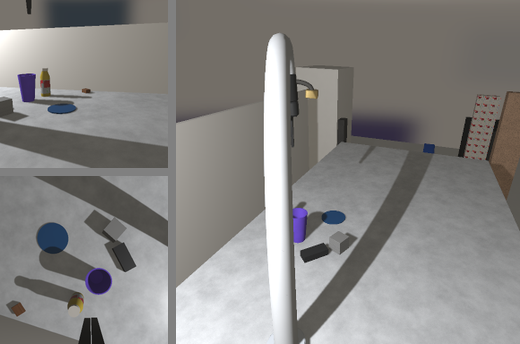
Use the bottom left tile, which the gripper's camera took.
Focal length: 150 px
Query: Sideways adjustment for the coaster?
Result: Left by 12.1 cm.
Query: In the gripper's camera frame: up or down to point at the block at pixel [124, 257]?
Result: Up.
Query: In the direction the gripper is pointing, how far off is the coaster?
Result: About 35.1 cm.
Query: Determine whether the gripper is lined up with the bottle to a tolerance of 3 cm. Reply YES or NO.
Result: NO.
